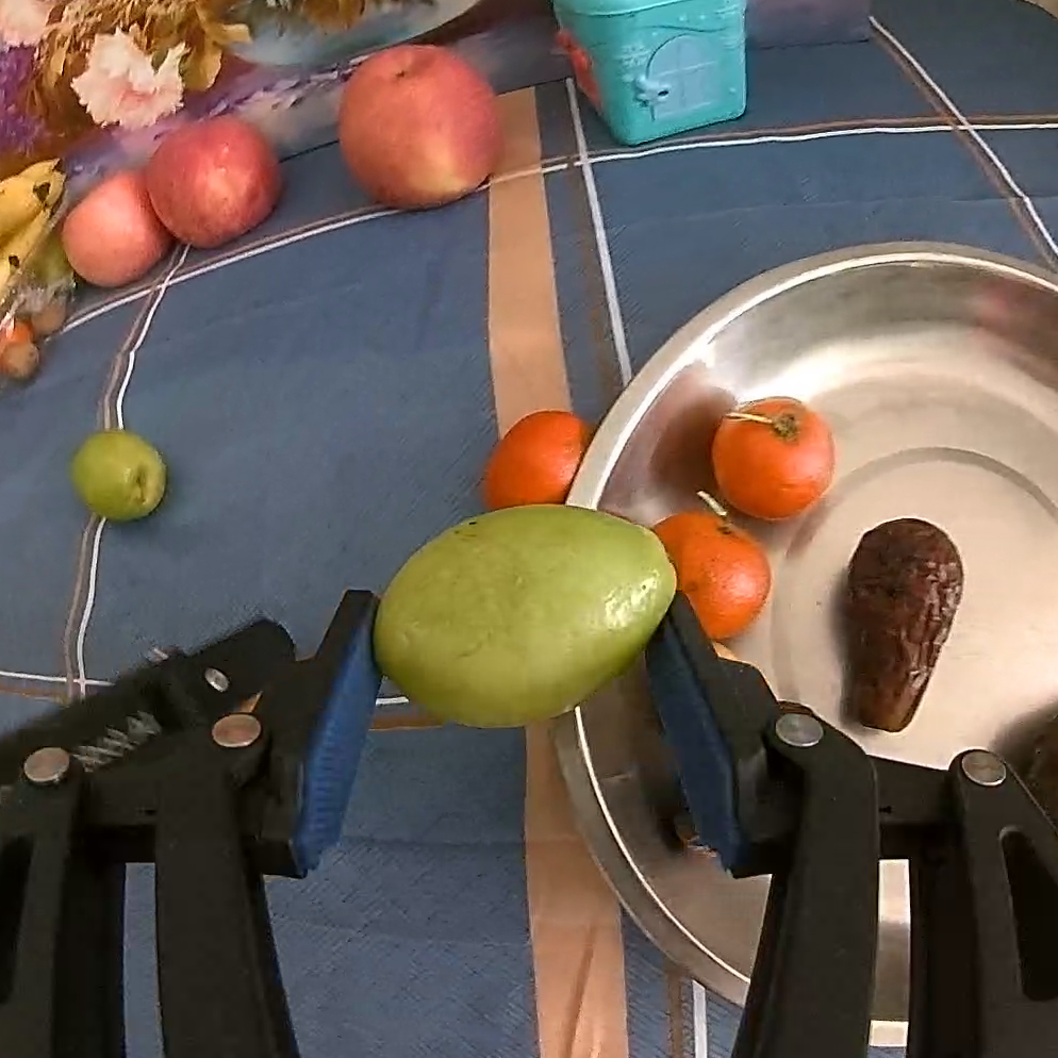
Question: which direction does the steel bowl at (x=988, y=401) need to be dragged to reach the green fruit at (x=526, y=608), right or left?
a) right b) left
Answer: b

Question: The steel bowl at (x=988, y=401) is where the orange at (x=539, y=453) has to end up. Which way does it move, left or right?
a) left b) right
Answer: b

Question: Is the green fruit at (x=526, y=608) at a smaller or larger distance from the camera than the steel bowl at (x=988, y=401)? Pick closer or farther.
a) closer b) farther
Answer: a

Question: The gripper's maximum opening is 22 millimeters. Is the green fruit at (x=526, y=608) narrow enough to go between the fingers?
a) Yes b) No
Answer: b

Question: If the robot picked up the orange at (x=539, y=453) and carried it to the green fruit at (x=526, y=608), would that object end up farther from the camera or closer to it than where it started?
a) farther b) closer
Answer: b

Question: For moving the steel bowl at (x=988, y=401) to the green fruit at (x=526, y=608), state the direction in the image: up or down.
a) up b) down
Answer: b

